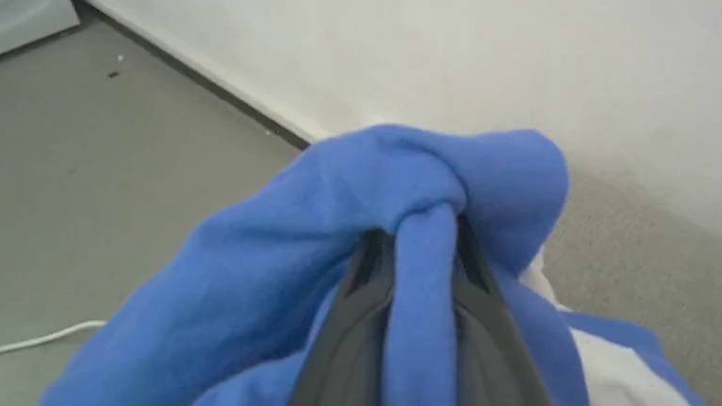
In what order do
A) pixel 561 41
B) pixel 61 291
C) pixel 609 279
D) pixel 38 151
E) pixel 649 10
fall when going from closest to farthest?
1. pixel 609 279
2. pixel 649 10
3. pixel 561 41
4. pixel 61 291
5. pixel 38 151

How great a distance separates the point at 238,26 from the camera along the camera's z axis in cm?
91.5

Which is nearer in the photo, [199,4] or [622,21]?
[622,21]

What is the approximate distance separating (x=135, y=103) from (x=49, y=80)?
225 millimetres

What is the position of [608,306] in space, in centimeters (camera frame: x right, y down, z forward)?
(15.6, 6.7, 28.2)

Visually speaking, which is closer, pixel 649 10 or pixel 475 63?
pixel 649 10

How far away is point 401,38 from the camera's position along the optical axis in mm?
608

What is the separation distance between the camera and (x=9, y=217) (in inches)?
33.40

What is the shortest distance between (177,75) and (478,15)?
83.4cm

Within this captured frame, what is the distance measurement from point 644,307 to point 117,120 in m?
1.019

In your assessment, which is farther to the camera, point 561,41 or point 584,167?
point 584,167

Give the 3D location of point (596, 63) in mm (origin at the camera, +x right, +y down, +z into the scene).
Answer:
(230, -136, 420)

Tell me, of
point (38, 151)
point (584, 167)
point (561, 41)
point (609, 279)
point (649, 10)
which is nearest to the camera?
point (609, 279)

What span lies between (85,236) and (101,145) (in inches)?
8.79

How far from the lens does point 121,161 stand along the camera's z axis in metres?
0.934

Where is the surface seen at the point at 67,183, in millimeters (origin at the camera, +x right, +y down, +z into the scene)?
(-509, -37, 896)

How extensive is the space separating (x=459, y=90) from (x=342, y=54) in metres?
0.227

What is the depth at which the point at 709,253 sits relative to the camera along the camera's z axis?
1.035 feet

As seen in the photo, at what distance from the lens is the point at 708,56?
1.116 ft

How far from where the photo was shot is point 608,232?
0.328 meters

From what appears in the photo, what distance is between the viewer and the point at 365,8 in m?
0.628

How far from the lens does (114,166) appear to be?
3.042 ft

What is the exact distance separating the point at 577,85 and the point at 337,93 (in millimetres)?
439
